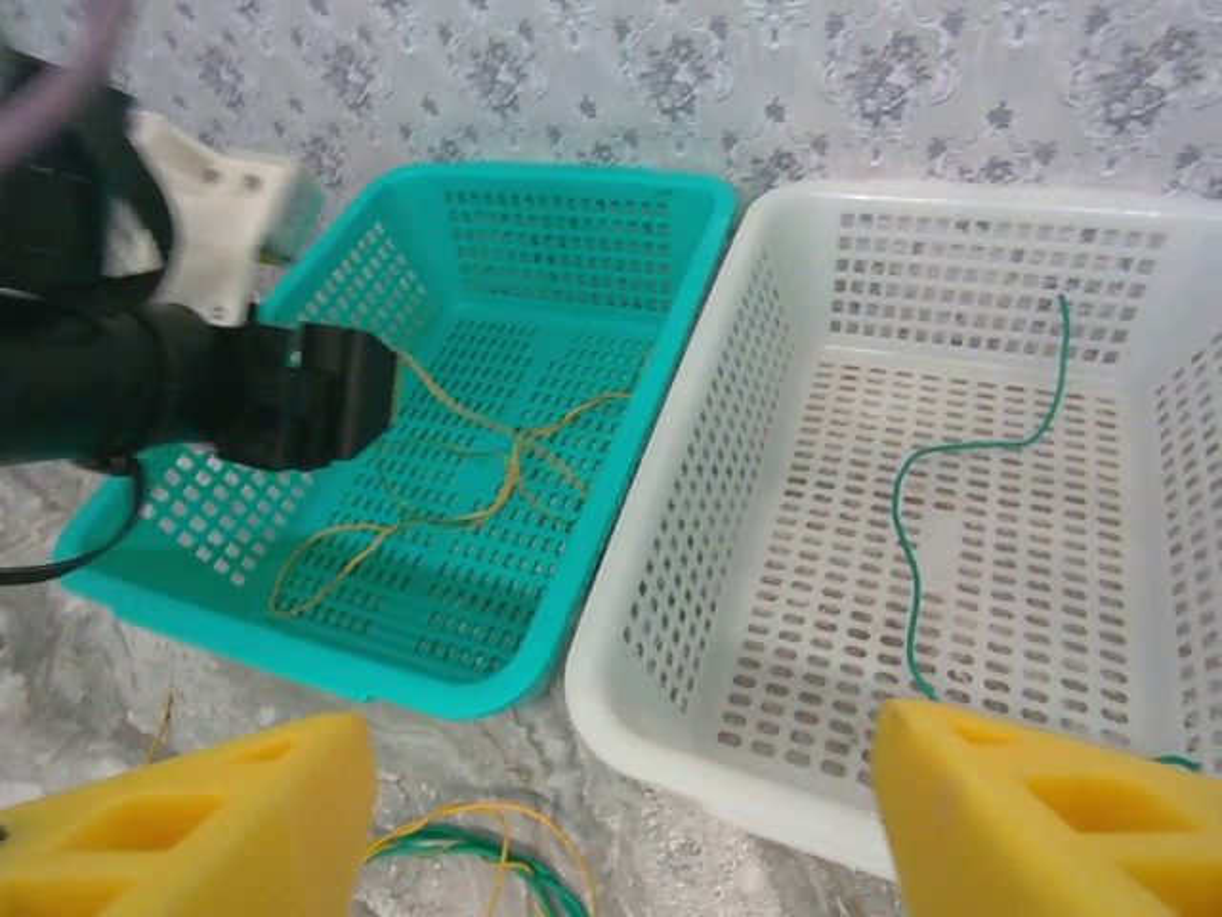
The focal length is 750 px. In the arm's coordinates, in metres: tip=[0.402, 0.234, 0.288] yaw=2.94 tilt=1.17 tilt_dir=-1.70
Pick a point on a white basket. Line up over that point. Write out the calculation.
White basket: pixel (669, 554)
Spot straight below the gripper: below the image
Gap right in the image ≈ -0.007 m
Gap up in the image ≈ 0.150 m
Image right, in the arm's axes = (cos(yaw), sin(yaw)) = (cos(2.94), sin(2.94)) = (-0.980, 0.200)
Image up, in the arm's axes = (-sin(yaw), cos(yaw)) = (-0.200, -0.980)
Move = gap right × image right + gap up × image up = -0.007 × (-0.980, 0.200) + 0.150 × (-0.200, -0.980) = (-0.023, -0.148) m
Goal = tip + move = (0.402, 0.234) + (-0.023, -0.148) = (0.379, 0.086) m
Length of the move = √((-0.023)² + (-0.148)²) = 0.150 m
Lined up before the move (within 0.02 m)? 0.150 ≥ 0.02, so no
